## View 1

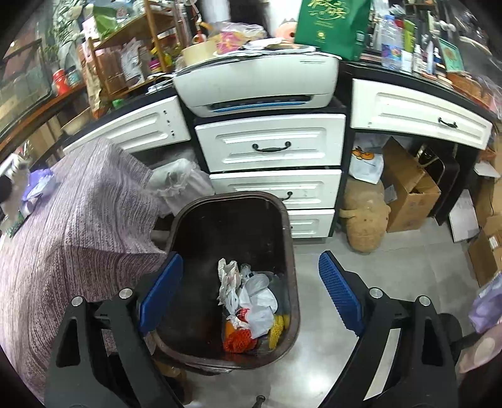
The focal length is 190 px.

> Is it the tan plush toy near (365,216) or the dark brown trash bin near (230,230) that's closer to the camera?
The dark brown trash bin.
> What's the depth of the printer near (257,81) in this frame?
374 mm.
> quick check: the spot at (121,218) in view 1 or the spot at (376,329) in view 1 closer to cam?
The spot at (376,329) in view 1.
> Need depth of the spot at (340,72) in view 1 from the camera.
392 mm.
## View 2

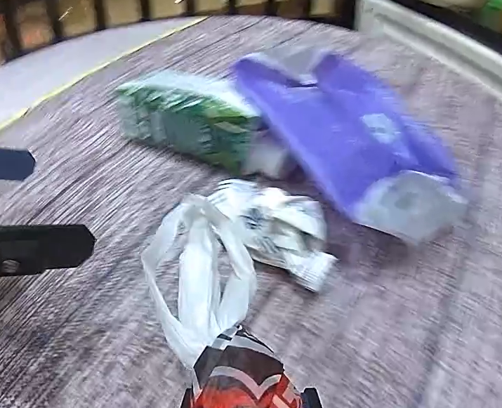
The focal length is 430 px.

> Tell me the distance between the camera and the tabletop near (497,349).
176 mm.
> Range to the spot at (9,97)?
443 mm.
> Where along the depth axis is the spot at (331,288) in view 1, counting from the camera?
90 mm.
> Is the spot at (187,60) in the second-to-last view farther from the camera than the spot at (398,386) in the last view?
Yes.
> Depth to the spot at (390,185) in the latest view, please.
211 mm.
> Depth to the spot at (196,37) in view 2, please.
542 mm.
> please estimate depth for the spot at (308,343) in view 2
184 mm.
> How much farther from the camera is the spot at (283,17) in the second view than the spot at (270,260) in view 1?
939 mm.
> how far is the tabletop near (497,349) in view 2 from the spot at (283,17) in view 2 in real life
1444 mm.
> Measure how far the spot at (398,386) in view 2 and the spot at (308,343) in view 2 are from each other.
45 mm.
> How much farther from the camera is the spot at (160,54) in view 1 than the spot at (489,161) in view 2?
159 mm.
